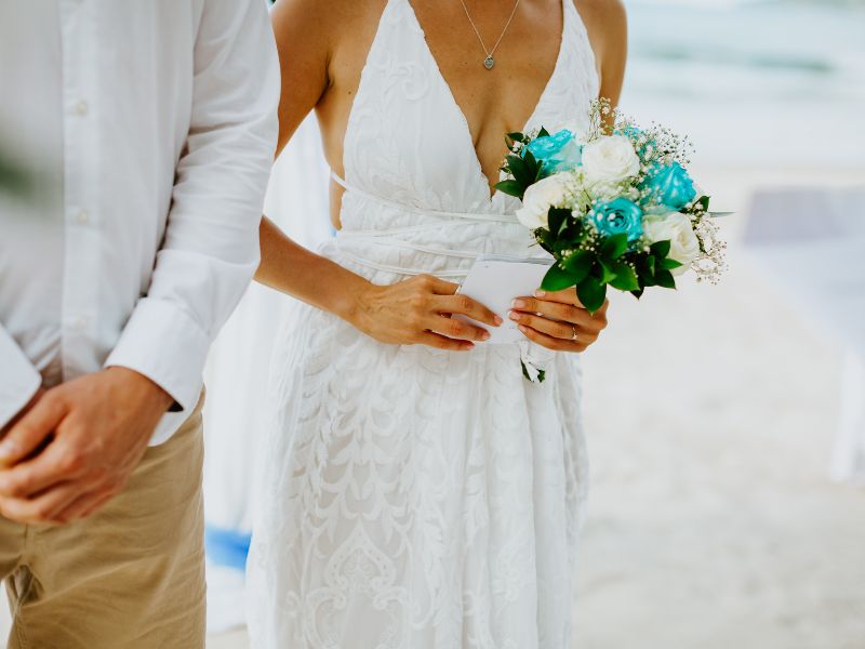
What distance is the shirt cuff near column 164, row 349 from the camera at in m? About 1.38 meters
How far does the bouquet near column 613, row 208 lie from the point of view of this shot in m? About 1.58 meters
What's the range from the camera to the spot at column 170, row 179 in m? About 1.47 meters
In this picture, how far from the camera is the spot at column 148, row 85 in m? About 1.41 meters
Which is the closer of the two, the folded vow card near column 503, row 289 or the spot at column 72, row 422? The spot at column 72, row 422
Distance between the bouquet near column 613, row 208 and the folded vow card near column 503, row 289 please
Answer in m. About 0.18 meters
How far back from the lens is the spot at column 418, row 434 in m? About 1.80 meters
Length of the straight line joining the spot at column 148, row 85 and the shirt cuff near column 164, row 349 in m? About 0.26 meters
